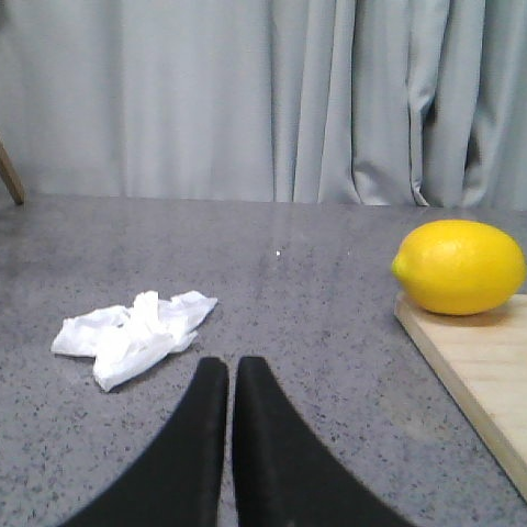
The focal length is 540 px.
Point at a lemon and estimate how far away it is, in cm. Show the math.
Position in the image: (456, 266)
Endpoints: (391, 267), (526, 267)
Size in pixels = 526 − 391 = 135 px
Actual size ≈ 8.5 cm
Distance from the camera = focal length × actual size ÷ size in pixels = 540 × 8.5 ÷ 135 = 34.0 cm
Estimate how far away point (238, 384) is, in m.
0.097
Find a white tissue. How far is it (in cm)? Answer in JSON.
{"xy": [129, 339], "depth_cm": 31.7}
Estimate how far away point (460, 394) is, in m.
0.298
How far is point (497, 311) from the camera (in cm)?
38.2
